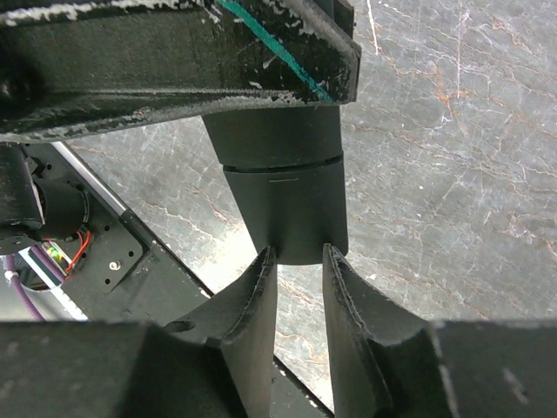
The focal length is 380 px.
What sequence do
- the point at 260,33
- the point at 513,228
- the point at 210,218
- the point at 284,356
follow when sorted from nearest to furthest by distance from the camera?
the point at 260,33
the point at 513,228
the point at 284,356
the point at 210,218

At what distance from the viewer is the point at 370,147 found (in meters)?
0.36

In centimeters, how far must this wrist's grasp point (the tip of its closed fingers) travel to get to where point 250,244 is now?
24.1

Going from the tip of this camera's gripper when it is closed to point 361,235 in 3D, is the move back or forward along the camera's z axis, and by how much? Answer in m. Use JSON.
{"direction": "forward", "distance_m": 0.212}

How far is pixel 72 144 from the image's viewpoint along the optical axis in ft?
1.44

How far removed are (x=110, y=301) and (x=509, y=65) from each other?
18.39 inches

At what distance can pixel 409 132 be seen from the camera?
35.5 centimetres

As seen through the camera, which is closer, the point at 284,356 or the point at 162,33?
the point at 162,33

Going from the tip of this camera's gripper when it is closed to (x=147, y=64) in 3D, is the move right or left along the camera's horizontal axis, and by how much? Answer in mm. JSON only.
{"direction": "left", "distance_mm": 36}

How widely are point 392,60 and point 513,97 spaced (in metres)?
0.12

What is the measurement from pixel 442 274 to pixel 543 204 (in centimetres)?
11.1

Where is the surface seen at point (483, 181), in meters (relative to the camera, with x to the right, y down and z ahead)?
(0.191, -0.026, 0.337)

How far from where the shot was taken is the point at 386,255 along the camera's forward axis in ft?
1.16

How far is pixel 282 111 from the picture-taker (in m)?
0.10

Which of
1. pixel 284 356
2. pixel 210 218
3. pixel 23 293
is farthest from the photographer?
pixel 23 293

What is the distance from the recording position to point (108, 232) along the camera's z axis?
415 mm

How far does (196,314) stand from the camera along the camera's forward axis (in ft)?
0.27

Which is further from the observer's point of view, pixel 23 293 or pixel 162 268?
pixel 23 293

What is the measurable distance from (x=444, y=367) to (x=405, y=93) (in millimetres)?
365

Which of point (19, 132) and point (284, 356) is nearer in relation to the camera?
point (19, 132)

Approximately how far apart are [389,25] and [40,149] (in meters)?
0.40

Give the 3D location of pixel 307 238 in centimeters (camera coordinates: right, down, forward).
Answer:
(1.1, 1.1, 14.1)

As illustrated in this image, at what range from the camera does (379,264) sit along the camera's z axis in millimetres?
356

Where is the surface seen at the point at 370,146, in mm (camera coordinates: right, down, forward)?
(90, -61, 363)

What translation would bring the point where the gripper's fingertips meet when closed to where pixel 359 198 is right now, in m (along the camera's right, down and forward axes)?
(0.070, -0.027, 0.214)

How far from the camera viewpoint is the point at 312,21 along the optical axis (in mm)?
74

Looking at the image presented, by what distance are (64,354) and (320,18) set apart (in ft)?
0.23
